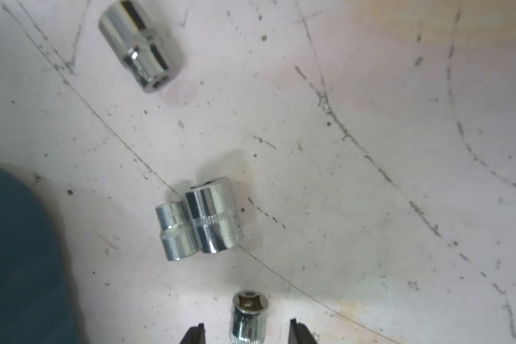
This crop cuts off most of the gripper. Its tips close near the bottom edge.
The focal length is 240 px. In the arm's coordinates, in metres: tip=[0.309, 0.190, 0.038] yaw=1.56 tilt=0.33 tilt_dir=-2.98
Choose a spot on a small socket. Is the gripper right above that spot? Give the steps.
Small socket: at (244, 334)
Where the gripper would land: (246, 322)
Offset right in the picture ≈ -0.001 m
Offset up in the picture ≈ -0.006 m
Picture right, in the arm's axes = (cos(yaw), sin(yaw)) = (cos(1.56), sin(1.56)) = (0.011, 1.000)
Picture up, in the arm's axes = (-sin(yaw), cos(yaw)) = (-1.000, 0.011)
Move = offset right * picture right + offset up * picture up = -0.001 * (0.011, 1.000) + (-0.006) * (-1.000, 0.011) = (0.006, -0.001) m
Target = tip + move = (0.309, 0.190) + (0.006, -0.001) = (0.315, 0.189) m
Distance to move = sqrt(0.006^2 + (-0.001)^2) = 0.006 m
Lined up (within 0.02 m)? 0.006 < 0.02, so yes
